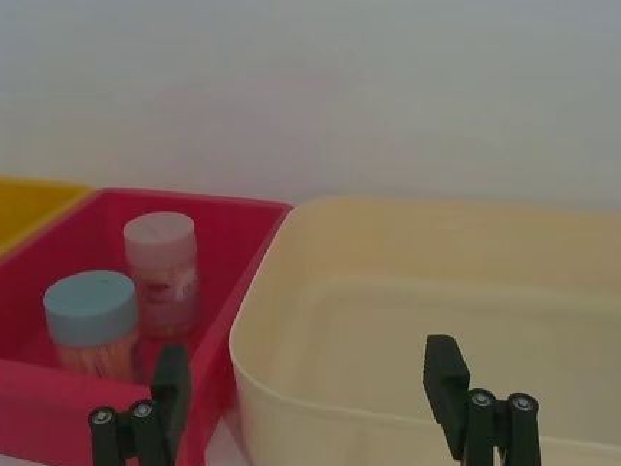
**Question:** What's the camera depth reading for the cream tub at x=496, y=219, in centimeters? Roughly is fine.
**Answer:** 44 centimeters

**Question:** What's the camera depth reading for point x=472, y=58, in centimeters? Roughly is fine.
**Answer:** 42 centimeters

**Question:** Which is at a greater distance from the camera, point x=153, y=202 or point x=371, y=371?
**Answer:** Point x=153, y=202

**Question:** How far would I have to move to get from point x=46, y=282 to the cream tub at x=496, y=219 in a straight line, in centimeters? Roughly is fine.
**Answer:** 34 centimeters

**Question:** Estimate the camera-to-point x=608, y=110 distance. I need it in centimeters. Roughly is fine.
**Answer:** 42 centimeters

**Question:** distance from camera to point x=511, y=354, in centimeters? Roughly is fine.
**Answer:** 40 centimeters

